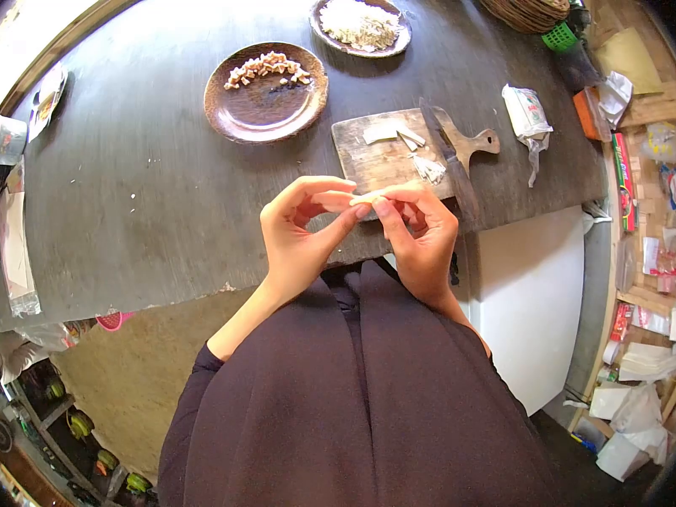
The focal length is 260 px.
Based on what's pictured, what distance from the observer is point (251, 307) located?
0.909 feet

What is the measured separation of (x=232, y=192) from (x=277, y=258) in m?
0.200

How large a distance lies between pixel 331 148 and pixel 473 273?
0.449 metres

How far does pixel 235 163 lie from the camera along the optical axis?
0.362 m

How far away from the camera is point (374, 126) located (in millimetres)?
366

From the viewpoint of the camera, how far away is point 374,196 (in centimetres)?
22.3

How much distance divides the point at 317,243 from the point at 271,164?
0.211 metres

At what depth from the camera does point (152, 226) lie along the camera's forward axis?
35.7 cm

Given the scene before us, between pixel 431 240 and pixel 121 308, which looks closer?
pixel 431 240

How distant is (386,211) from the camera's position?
8.68 inches

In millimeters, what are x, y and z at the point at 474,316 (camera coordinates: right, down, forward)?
(353, 162, 593)

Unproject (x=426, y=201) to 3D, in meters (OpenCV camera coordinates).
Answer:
(0.077, -0.045, 0.213)

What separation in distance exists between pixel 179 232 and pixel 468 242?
613mm

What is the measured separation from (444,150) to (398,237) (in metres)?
0.257

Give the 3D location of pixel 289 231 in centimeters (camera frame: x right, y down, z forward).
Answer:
(-4.1, -1.9, 22.0)

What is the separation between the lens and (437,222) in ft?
0.713

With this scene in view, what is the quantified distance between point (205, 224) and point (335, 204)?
0.247m

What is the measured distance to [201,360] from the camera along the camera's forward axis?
31.3 centimetres

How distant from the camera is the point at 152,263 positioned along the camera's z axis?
1.195 feet
